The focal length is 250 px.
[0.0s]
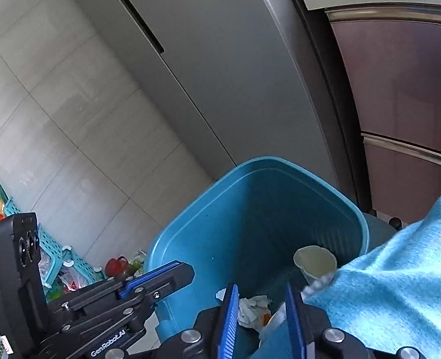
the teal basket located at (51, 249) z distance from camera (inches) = 37
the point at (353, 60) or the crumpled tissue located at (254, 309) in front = crumpled tissue located at (254, 309)
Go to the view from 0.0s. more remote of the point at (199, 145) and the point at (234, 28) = point at (199, 145)
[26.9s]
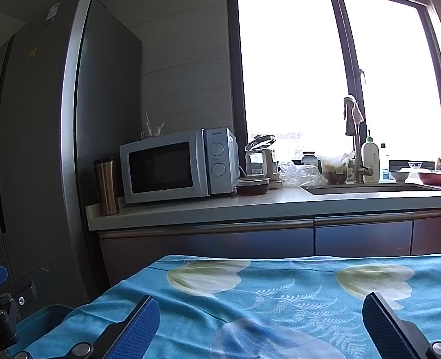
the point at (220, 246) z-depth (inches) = 28
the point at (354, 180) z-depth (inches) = 43
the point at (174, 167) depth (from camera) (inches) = 37
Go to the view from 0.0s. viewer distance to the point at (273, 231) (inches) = 13
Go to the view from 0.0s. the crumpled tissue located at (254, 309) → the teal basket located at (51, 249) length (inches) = 41
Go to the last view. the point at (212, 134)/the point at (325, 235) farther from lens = point at (212, 134)
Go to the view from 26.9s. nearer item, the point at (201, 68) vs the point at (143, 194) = point at (143, 194)
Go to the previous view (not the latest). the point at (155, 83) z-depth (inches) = 39
